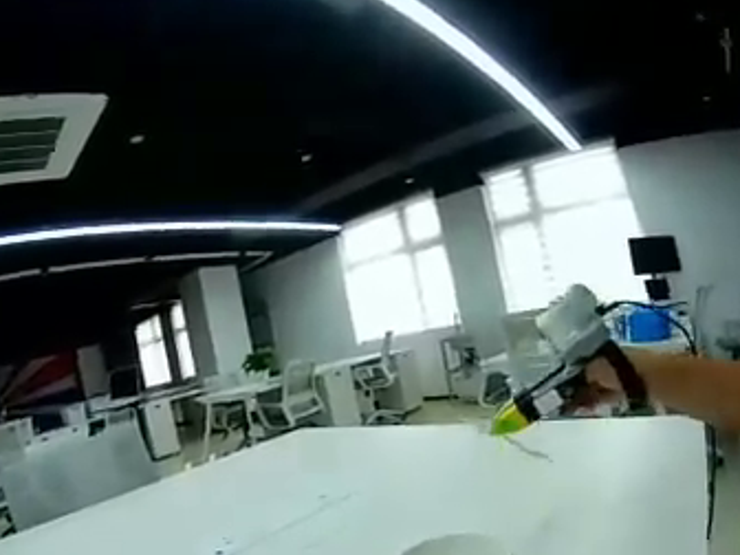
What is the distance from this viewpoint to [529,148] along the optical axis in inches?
185.78

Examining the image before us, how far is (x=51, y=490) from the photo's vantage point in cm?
88.9

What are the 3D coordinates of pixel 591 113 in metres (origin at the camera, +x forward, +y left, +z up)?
(3.918, -2.066, 1.689)

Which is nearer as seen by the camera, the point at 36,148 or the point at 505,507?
the point at 505,507

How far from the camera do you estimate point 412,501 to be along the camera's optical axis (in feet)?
2.117

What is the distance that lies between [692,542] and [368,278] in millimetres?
5985

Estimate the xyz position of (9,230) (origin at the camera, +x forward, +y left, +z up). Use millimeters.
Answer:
(3039, 2920, 627)

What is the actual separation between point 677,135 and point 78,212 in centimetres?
547.6

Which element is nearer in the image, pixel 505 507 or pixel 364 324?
pixel 505 507

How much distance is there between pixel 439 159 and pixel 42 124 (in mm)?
3663

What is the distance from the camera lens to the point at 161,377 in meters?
5.509

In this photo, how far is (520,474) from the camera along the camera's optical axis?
66.7 cm

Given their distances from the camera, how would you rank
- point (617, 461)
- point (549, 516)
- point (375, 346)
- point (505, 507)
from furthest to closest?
1. point (375, 346)
2. point (617, 461)
3. point (505, 507)
4. point (549, 516)

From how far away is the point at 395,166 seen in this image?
462.2 centimetres

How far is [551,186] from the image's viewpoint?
4674 mm

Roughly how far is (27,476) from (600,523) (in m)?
1.241

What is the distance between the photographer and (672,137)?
3766 mm

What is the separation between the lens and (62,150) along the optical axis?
223.9cm

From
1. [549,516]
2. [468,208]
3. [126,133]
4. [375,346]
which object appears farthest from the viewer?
[375,346]

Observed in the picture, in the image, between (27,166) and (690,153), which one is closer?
(27,166)

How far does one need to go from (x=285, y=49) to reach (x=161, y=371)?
14.921 ft

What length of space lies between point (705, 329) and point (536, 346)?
9.095 ft

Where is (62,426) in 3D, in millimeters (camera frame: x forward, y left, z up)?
(4365, 3586, -1515)
